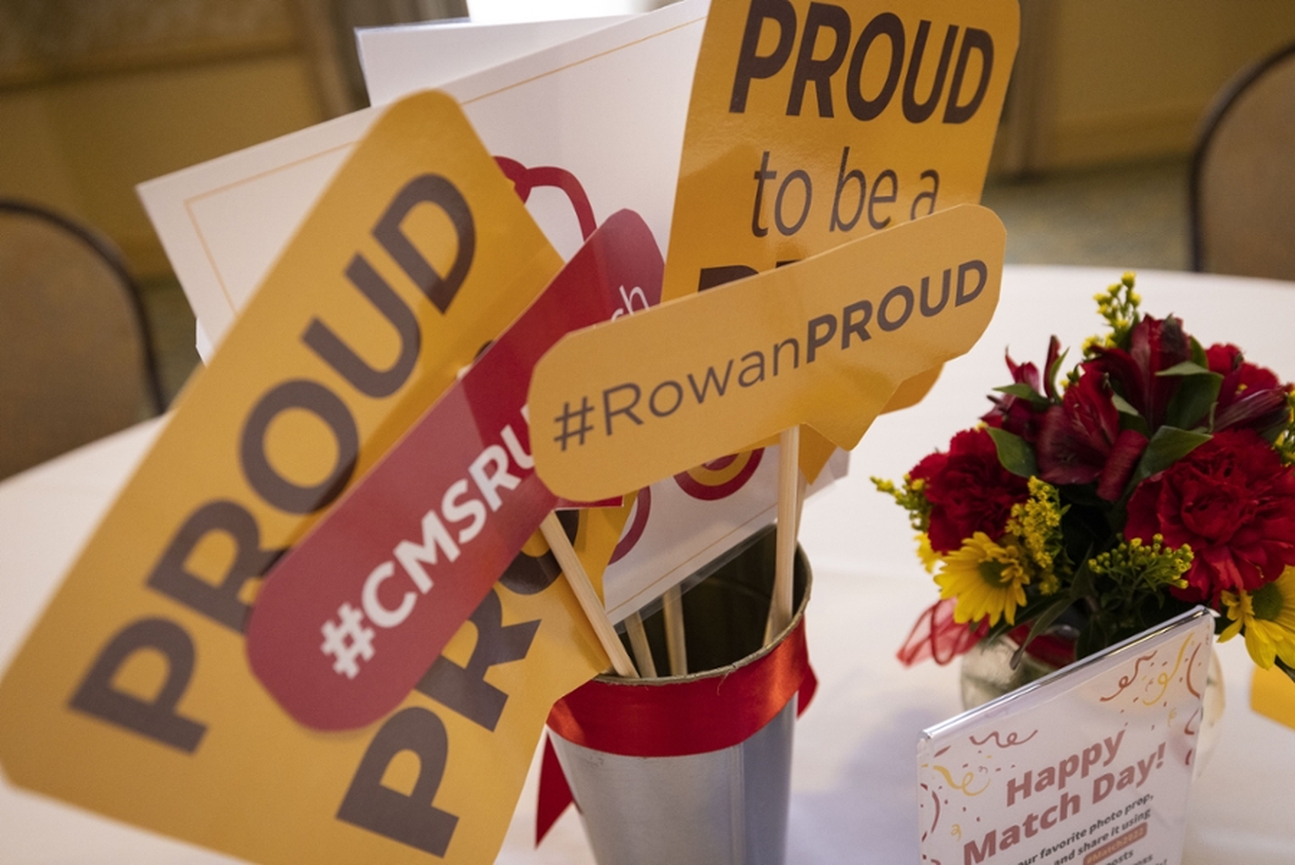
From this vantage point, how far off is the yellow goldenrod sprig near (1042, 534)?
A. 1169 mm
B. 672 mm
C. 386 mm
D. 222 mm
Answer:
B. 672 mm
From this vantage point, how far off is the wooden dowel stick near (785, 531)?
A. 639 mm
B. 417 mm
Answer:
A. 639 mm
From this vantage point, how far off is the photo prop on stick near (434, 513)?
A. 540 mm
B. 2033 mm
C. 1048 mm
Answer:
A. 540 mm
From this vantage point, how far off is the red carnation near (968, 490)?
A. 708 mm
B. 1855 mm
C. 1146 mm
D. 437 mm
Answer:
A. 708 mm
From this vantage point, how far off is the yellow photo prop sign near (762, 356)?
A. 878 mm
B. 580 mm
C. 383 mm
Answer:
B. 580 mm
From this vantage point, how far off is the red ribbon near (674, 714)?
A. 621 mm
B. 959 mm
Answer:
A. 621 mm
